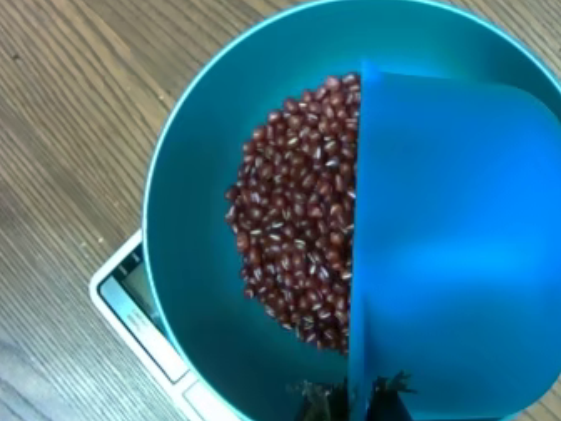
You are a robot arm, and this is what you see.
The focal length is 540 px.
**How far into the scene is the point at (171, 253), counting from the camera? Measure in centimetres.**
about 22 cm

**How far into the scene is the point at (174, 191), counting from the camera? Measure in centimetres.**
about 22 cm

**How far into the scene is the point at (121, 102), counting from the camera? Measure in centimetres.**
about 32 cm

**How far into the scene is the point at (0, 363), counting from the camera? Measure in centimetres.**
about 34 cm

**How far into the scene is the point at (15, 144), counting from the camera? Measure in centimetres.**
about 34 cm

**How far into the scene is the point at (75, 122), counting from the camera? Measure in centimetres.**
about 33 cm

